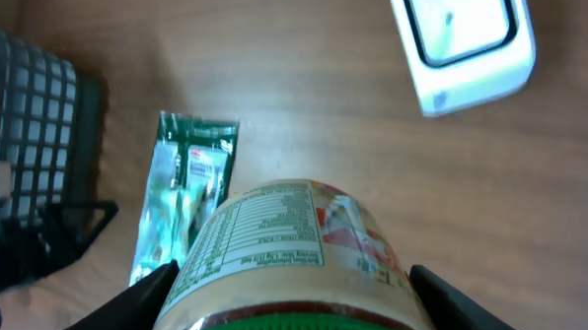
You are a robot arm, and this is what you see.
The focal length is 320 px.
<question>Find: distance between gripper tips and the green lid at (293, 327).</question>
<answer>about 40 millimetres</answer>
